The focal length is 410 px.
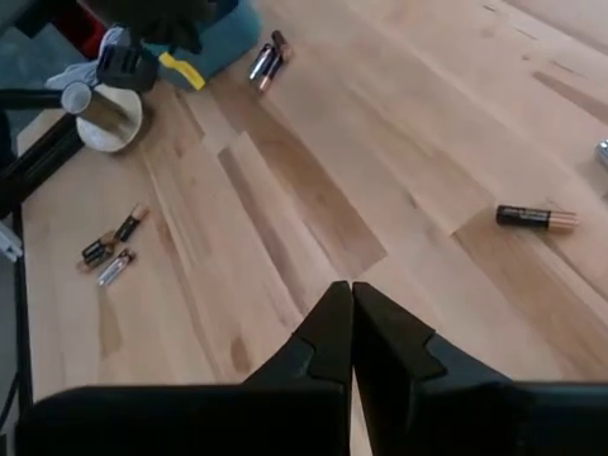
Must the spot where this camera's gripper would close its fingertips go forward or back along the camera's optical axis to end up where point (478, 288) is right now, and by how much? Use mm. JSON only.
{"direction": "forward", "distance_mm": 173}

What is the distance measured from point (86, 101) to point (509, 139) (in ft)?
1.512

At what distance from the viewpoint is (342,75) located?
1.400ft

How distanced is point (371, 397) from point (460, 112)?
31.5cm

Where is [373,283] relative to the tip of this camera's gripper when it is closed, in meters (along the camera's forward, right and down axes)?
(0.212, 0.040, 0.024)

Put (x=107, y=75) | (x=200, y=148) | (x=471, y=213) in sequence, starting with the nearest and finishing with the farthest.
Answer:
(x=471, y=213)
(x=107, y=75)
(x=200, y=148)

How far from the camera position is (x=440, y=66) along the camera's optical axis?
0.372m

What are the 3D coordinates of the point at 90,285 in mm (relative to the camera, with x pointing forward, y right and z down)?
(485, -248, 67)

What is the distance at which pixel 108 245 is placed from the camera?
19.12 inches

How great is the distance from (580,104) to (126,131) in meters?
0.504

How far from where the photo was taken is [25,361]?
47.9cm

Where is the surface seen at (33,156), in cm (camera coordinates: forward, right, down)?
(64.4, -41.7, -11.1)

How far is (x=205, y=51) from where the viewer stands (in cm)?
49.0

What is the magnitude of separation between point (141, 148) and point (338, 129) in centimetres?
29.0

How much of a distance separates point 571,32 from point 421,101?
128 millimetres

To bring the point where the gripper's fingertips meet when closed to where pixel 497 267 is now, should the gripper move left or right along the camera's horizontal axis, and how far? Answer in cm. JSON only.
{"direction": "right", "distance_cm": 12.0}

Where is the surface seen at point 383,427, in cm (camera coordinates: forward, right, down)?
(7.5, 1.5, 3.7)

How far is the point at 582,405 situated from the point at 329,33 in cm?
48.9

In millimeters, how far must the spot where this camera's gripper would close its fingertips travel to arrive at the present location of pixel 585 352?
209

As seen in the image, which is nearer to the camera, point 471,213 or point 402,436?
point 402,436

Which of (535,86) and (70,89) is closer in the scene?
(535,86)

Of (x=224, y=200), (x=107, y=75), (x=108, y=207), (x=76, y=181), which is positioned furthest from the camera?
(x=76, y=181)

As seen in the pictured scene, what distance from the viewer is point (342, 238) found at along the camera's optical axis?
0.349m

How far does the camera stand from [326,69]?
44.3 cm

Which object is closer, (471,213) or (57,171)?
(471,213)

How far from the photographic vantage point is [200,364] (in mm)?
367

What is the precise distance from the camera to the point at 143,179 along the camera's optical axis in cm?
51.8
